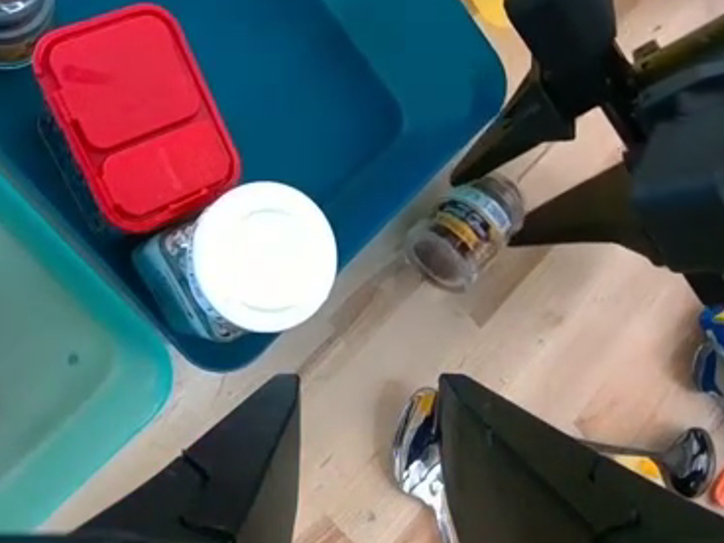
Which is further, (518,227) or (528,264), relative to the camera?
(528,264)

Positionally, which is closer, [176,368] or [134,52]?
[134,52]

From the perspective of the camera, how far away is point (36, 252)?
0.250 metres

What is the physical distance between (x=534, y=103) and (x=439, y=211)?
6.7 cm

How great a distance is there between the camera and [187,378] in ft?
0.910

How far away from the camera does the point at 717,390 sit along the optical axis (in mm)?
434

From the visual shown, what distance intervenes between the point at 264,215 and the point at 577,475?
0.129m

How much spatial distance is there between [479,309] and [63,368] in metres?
0.212

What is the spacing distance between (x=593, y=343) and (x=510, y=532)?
0.335 m

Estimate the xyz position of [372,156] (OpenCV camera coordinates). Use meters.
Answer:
(0.005, -0.058, 0.325)

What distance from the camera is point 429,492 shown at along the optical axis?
32.1 centimetres

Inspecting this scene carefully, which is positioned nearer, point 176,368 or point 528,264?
point 176,368

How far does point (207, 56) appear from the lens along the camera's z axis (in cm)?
28.7

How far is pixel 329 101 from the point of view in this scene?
314 mm

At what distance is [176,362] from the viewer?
271 millimetres

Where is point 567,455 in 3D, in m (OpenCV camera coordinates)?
(0.024, 0.022, 0.076)

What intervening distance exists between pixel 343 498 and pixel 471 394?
0.235 m

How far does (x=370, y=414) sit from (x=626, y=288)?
190 millimetres

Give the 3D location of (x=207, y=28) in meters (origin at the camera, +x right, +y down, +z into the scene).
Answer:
(-0.070, -0.110, 0.287)

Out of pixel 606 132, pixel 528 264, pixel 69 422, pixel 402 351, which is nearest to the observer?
pixel 69 422

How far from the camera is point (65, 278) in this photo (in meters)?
0.254

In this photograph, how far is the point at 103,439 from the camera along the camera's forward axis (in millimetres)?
259

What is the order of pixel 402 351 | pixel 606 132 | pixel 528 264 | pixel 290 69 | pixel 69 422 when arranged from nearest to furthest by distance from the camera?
pixel 69 422, pixel 290 69, pixel 402 351, pixel 528 264, pixel 606 132
